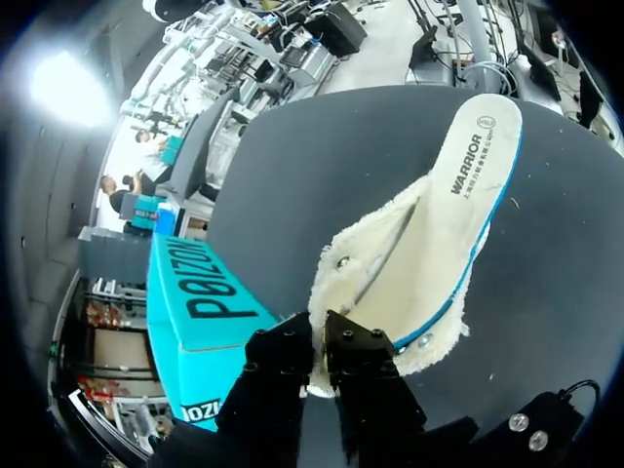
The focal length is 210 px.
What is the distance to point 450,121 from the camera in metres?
0.174

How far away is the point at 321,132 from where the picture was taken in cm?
30.3

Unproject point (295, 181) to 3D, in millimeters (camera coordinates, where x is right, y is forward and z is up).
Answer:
(-36, 315, 93)

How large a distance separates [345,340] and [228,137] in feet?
9.815

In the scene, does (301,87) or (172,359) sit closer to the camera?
(172,359)

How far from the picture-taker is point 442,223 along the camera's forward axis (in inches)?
4.85

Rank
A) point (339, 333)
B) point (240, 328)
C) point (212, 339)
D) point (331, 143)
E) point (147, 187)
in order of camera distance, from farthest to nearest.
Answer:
point (147, 187) → point (331, 143) → point (240, 328) → point (212, 339) → point (339, 333)

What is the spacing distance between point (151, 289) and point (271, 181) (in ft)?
1.444

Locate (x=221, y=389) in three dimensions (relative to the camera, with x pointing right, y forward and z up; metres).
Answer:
(-0.125, 0.192, -0.192)

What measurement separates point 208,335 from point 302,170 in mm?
269

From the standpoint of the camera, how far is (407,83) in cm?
67.2

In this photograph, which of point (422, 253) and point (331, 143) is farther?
point (331, 143)

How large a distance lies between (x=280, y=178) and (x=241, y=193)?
0.440ft

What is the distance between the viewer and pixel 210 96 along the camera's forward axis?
2.770 m

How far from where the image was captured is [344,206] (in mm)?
250

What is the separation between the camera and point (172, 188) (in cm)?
159.1

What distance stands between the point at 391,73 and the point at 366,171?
1.500 meters

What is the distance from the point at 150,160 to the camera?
187.6 cm

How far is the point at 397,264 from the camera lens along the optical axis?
14.0 cm

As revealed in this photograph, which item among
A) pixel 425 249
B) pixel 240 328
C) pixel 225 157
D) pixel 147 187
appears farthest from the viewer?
pixel 225 157

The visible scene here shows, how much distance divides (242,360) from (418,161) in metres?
0.310

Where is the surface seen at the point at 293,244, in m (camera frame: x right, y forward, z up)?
(-0.035, 0.293, -0.005)

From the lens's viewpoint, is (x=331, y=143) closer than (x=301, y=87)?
Yes
